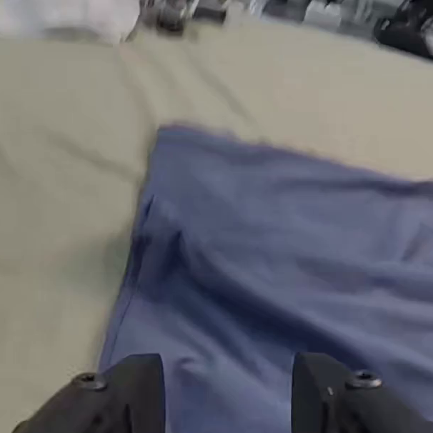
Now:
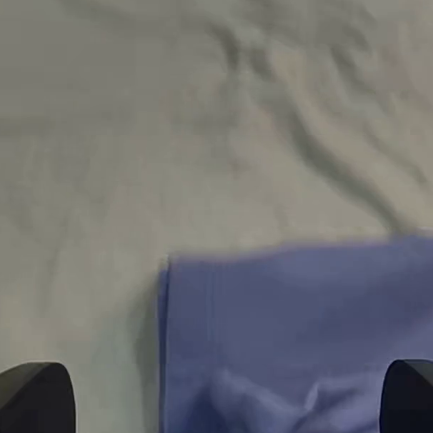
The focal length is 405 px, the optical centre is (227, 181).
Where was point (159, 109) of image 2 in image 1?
[35, 325]
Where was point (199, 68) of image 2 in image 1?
[91, 274]
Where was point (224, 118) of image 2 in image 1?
[99, 347]
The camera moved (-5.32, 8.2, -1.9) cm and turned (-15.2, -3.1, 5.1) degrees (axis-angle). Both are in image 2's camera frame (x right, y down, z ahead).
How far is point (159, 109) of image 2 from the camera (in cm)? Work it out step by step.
Same point in image 1: (35, 325)
Lens distortion: too large to triangulate
Estimated depth ≈ 25.7 cm
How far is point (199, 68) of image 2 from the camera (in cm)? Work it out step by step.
Same point in image 1: (91, 274)
Lens distortion: too large to triangulate
Estimated depth ≈ 28.8 cm
